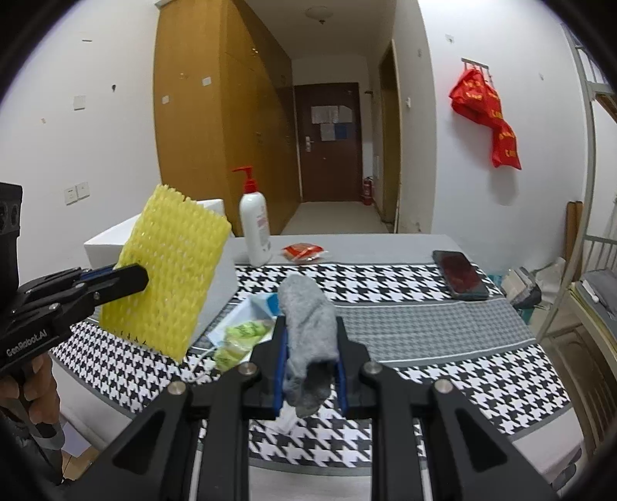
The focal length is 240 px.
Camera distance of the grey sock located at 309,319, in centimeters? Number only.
10.7
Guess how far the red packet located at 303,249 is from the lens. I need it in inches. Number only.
18.6
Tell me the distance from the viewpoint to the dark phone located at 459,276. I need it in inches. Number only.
14.2
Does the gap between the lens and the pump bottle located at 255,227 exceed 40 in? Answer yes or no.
no
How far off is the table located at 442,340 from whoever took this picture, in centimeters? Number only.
26.0
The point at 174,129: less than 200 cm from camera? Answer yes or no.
yes
